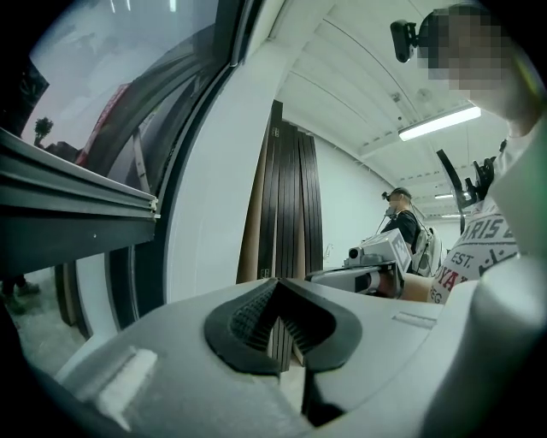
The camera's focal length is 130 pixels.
(1) How far does the spot at x=248, y=143 lie from the point of view of this shot in cm? Answer in JSON.
Solution: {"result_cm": 45.9}
(2) Please determine whether the spot at x=163, y=247 is closer to the camera than the spot at x=209, y=134. Answer in JSON.
Solution: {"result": true}
(3) camera-to-spot at x=320, y=102 minus camera-to-spot at x=198, y=150 in cm? Answer in JSON.
Solution: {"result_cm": 100.9}
(4) What is the distance between the spot at x=320, y=102 and the spot at x=331, y=181, measured point to point in cm? Answer in JSON.
Solution: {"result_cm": 124.3}
(5) I'd like the distance from the camera to the spot at x=334, y=153. I need it in cm. Answer in JSON.
Solution: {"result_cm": 212.6}
(6) For this image, determine the depth of the spot at x=331, y=181. I need it in cm. Answer in JSON.
Solution: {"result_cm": 203.9}
(7) what's the real distance the spot at x=163, y=247 to the spot at x=209, y=134
I need it in cm. Answer in JSON.
Solution: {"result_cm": 42.6}
